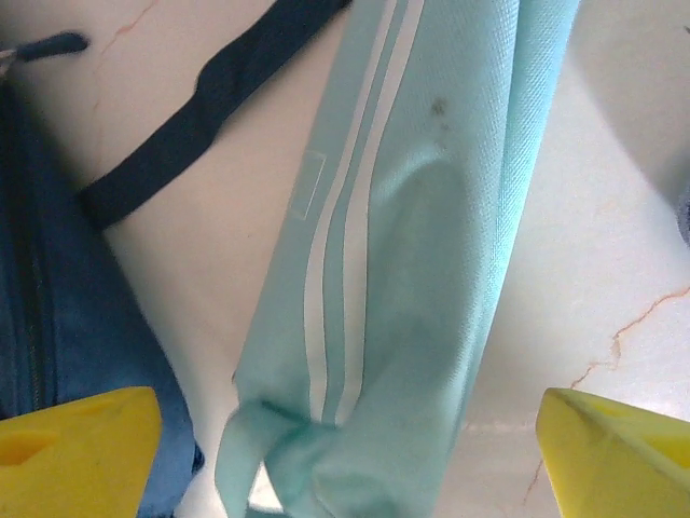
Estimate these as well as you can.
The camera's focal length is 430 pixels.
(1) The surface at (66, 437) nearer to the lens than the surface at (516, 291)?
Solution: Yes.
(2) Let me know the depth of the surface at (88, 500).
Solution: Approximately 71 millimeters.
(3) Give the depth of the surface at (512, 371) relative to the camera.
Solution: Approximately 176 millimeters.
(4) Estimate depth: the surface at (443, 414).
Solution: Approximately 142 millimeters.
(5) The surface at (378, 460) is it farther from camera than the surface at (561, 472)?
Solution: Yes.
(6) How long would a straight line from the surface at (378, 460) to the surface at (443, 414) be?
Solution: Approximately 29 millimeters.
(7) What's the 3D distance the surface at (516, 291) to the surface at (88, 500)?
Solution: Approximately 152 millimeters.
